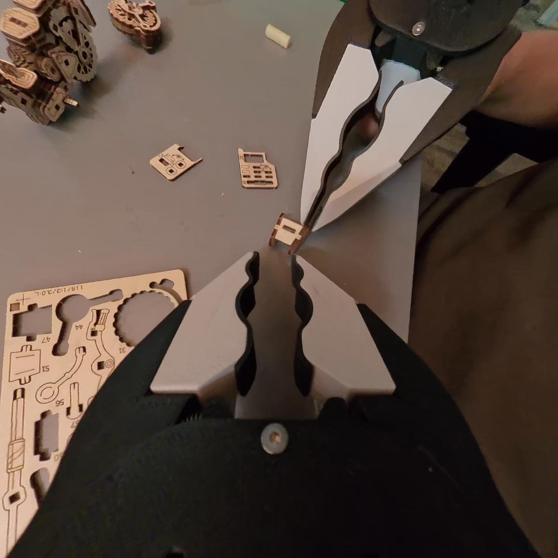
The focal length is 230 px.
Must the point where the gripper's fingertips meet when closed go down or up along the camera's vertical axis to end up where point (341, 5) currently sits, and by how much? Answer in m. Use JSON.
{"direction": "up", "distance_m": 0.329}

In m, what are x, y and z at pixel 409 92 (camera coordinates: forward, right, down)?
(0.128, 0.071, -0.102)

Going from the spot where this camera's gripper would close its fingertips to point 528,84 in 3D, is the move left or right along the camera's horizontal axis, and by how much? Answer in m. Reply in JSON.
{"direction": "right", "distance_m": 0.231}

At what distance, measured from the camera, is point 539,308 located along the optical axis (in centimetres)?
14.9

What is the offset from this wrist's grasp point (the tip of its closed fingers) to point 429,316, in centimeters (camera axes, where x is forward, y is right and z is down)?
(3.1, 11.8, 4.4)

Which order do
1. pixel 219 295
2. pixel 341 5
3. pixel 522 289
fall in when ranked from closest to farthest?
pixel 219 295 → pixel 522 289 → pixel 341 5

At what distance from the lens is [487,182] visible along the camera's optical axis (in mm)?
855

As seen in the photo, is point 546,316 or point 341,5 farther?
point 341,5

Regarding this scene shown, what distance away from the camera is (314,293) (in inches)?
3.93

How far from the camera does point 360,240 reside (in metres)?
0.191

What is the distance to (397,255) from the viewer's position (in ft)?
0.635

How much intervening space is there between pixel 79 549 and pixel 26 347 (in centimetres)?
13.2

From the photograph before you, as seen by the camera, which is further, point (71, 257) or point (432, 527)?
point (71, 257)

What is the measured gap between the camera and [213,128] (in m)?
0.195

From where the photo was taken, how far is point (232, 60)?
22.4cm

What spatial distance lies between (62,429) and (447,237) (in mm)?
297

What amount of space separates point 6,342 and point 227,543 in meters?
0.157

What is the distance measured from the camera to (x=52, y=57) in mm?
146

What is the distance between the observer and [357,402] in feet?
0.206

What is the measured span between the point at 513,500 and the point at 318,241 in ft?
0.632

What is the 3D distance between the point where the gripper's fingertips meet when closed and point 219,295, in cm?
6.4

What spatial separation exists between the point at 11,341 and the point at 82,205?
0.287ft

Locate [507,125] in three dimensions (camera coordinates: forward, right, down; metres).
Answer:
(0.263, 0.257, -0.173)

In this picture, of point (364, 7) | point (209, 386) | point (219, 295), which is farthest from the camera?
point (364, 7)

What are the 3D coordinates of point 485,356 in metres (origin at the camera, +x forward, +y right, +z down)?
(0.156, 0.137, 0.051)

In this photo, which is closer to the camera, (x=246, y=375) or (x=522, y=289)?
(x=246, y=375)
